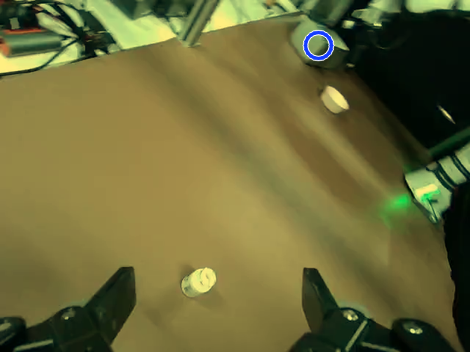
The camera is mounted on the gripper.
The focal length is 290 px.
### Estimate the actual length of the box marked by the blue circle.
0.276 m

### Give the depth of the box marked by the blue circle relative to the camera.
1.178 m

